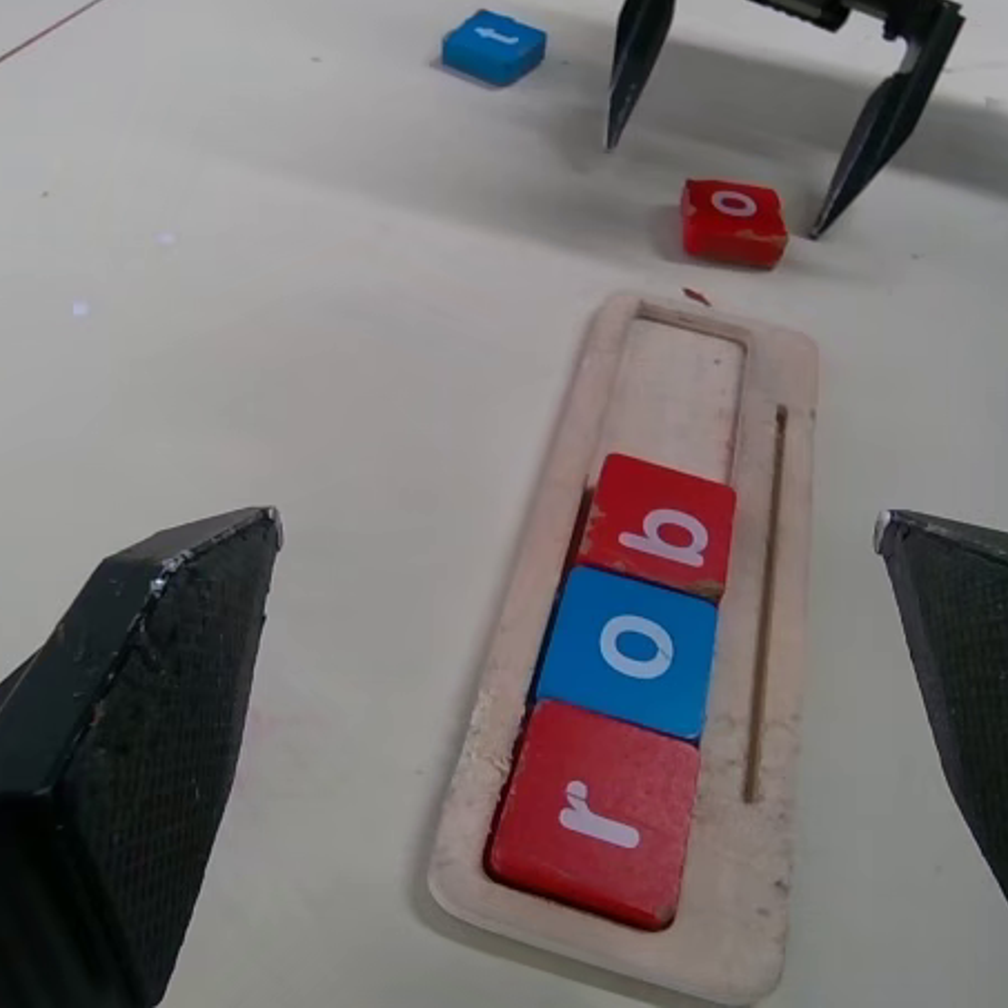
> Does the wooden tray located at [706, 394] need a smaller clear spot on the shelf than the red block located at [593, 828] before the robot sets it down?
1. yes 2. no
2. no
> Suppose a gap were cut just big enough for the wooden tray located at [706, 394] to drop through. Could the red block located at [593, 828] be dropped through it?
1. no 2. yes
2. yes
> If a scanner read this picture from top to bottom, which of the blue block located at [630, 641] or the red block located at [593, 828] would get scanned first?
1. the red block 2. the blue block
2. the blue block
